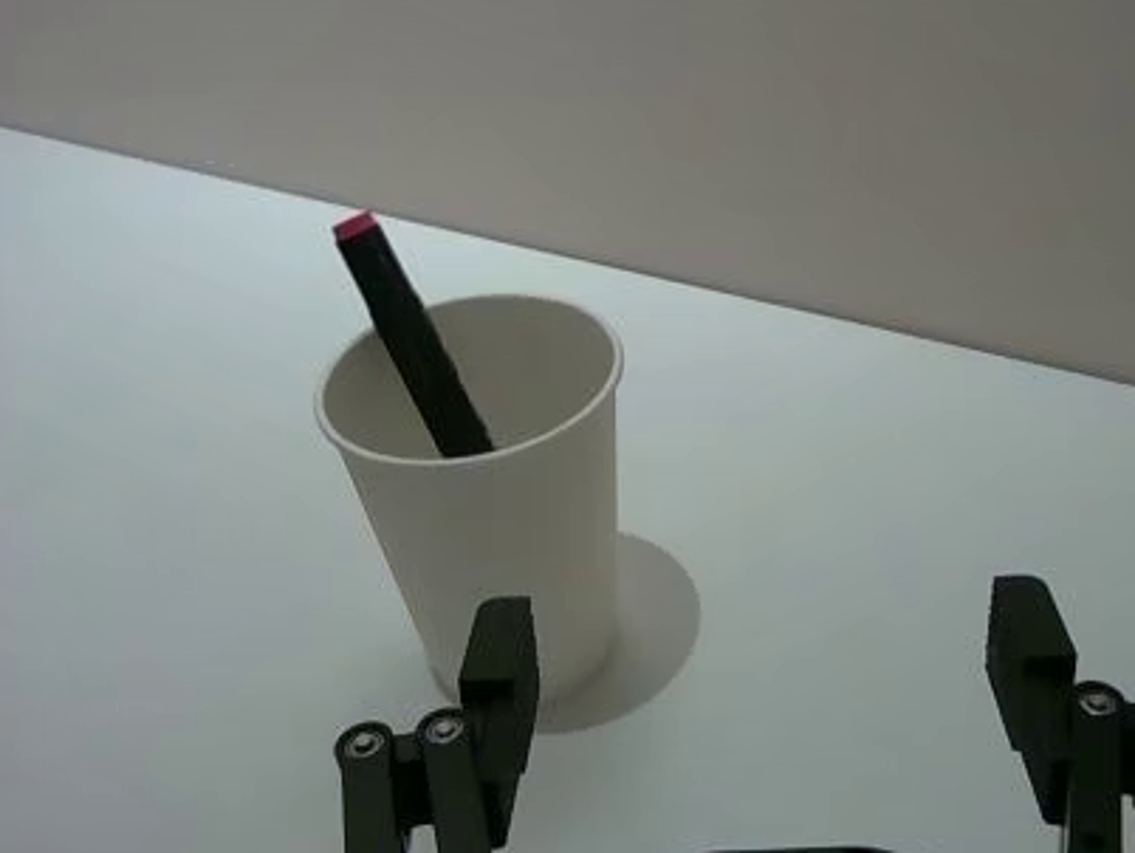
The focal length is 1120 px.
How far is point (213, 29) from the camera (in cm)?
65.5
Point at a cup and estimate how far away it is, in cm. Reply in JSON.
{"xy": [509, 521], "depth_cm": 30.7}
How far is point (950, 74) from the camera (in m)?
0.47
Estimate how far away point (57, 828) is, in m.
0.34
